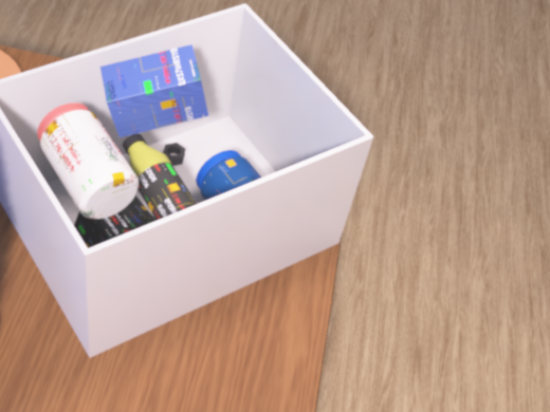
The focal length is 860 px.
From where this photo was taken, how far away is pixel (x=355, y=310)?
2.0 m
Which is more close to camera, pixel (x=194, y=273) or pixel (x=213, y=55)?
Pixel (x=194, y=273)
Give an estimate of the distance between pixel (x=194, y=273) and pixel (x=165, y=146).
0.3 m
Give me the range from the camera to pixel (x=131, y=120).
1.1 m
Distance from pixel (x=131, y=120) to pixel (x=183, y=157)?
0.2 m
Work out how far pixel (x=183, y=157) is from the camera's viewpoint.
1.3 m
